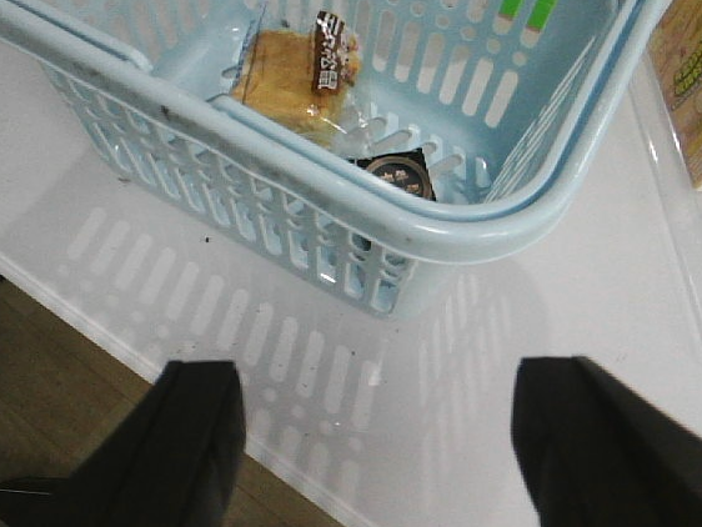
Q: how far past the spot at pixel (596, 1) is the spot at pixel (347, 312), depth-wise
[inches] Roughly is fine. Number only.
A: 3
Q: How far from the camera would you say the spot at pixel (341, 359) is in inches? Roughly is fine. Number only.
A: 15
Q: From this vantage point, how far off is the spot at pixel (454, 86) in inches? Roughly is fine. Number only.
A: 17
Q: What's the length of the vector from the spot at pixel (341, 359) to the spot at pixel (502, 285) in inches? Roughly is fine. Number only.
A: 5
